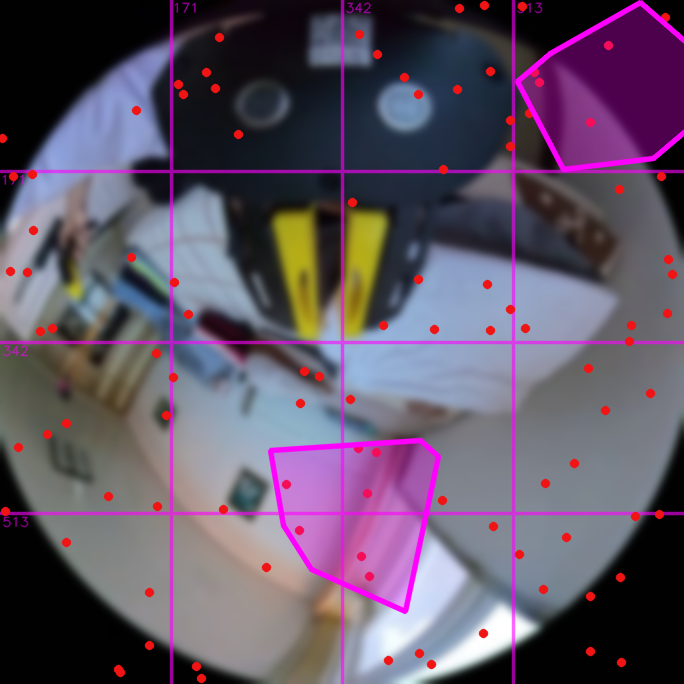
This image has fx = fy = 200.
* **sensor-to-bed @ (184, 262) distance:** 2.2ft
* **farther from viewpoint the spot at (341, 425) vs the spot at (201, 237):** the spot at (341, 425)
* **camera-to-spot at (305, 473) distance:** 6.9ft
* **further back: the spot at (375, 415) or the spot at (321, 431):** the spot at (321, 431)
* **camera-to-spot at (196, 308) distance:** 3.9ft
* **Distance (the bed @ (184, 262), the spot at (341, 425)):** 7.5ft
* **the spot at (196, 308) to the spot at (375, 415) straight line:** 5.2ft
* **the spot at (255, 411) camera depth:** 8.5ft
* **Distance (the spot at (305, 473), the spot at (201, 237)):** 8.5ft
